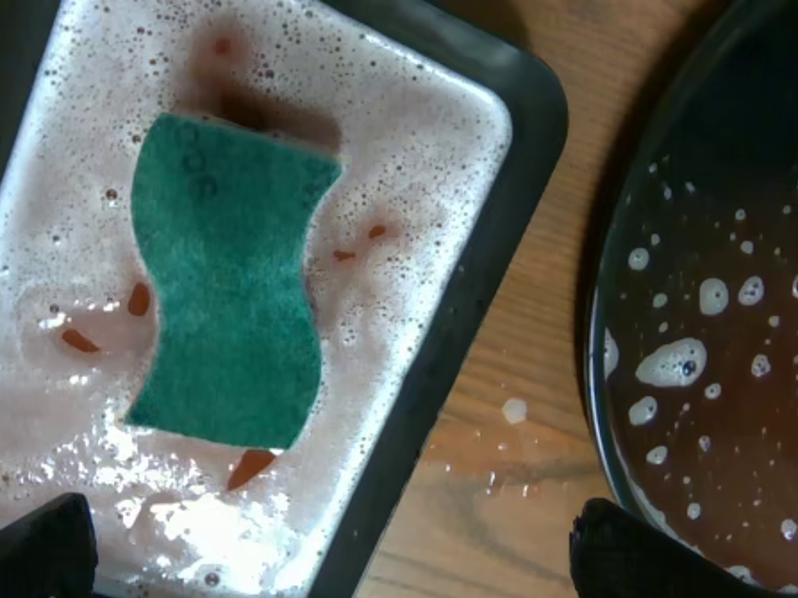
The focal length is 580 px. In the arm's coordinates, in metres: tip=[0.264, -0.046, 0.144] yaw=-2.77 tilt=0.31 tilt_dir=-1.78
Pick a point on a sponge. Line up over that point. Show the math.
Sponge: pixel (227, 284)
Going straight down, the gripper lands at: (273, 348)
Gap right in the picture ≈ -0.016 m
Gap up in the picture ≈ 0.025 m
Picture right, in the arm's axes = (cos(yaw), sin(yaw)) = (cos(-2.77), sin(-2.77)) = (-0.932, -0.363)
Picture up, in the arm's axes = (-sin(yaw), cos(yaw)) = (0.363, -0.932)
Move = gap right × picture right + gap up × picture up = -0.016 × (-0.932, -0.363) + 0.025 × (0.363, -0.932) = (0.024, -0.017) m
New position = tip + move = (0.264, -0.046) + (0.024, -0.017) = (0.288, -0.063) m
Length of the move = √(0.024² + (-0.017)²) = 0.029 m
Lined up to begin with (within 0.02 m)? 0.029 ≥ 0.02, so no
